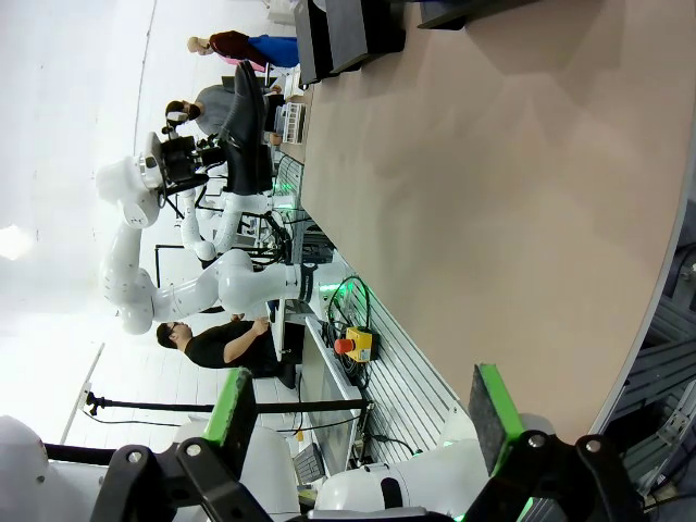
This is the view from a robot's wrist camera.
Taking depth into account, the point at x=338, y=423 and the point at x=397, y=435 are 30 cm apart.
A string stretched from the point at x=36, y=122 to the point at x=392, y=245 would measure 492 cm.
Of the point at x=397, y=435 and the point at x=585, y=397, the one in front from the camera's view is the point at x=585, y=397.
The camera sees the point at x=36, y=122 at a depth of 330 cm.
In camera coordinates, the point at x=71, y=323 has a depth of 352 cm.
